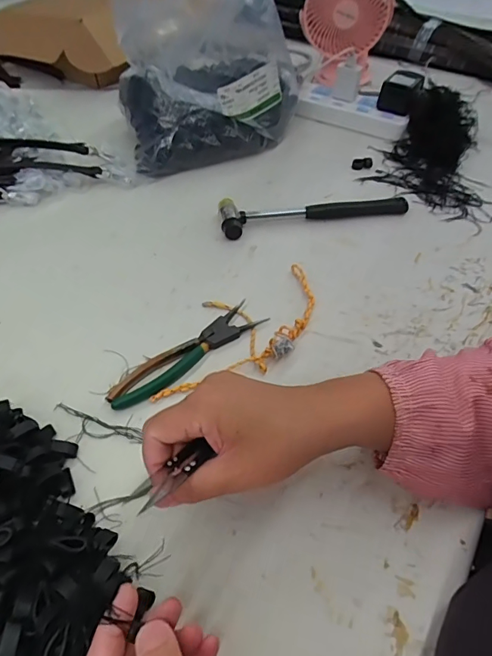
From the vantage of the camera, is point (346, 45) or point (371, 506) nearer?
point (371, 506)

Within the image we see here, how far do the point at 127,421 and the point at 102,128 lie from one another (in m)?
0.520

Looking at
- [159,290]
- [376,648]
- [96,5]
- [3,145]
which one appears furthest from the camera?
[96,5]

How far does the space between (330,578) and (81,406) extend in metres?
0.235

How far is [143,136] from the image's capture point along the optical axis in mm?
629

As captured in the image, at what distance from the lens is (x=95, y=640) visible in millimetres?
223

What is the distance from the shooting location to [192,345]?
1.369ft

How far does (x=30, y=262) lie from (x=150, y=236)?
140mm

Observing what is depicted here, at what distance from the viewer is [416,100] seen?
70.8 centimetres

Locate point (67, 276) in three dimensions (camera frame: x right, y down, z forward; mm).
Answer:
(-198, -57, 496)

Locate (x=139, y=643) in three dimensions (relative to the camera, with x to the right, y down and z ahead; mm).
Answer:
(-53, 159, 224)

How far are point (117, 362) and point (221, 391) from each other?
17.3 cm

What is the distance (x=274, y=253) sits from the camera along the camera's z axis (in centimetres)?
52.7

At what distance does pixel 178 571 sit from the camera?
29.3 centimetres

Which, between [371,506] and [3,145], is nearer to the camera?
[371,506]

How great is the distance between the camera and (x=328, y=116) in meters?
0.746

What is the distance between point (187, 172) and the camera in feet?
2.059

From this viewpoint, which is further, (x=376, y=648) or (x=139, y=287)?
(x=139, y=287)

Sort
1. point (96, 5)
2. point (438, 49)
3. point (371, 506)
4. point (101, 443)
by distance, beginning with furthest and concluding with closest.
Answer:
point (438, 49), point (96, 5), point (101, 443), point (371, 506)

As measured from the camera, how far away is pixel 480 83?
2.819 ft

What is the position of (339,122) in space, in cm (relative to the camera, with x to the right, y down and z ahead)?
(15.5, -34.1, 73.9)

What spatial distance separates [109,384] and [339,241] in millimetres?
320

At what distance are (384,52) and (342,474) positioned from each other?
1.002m
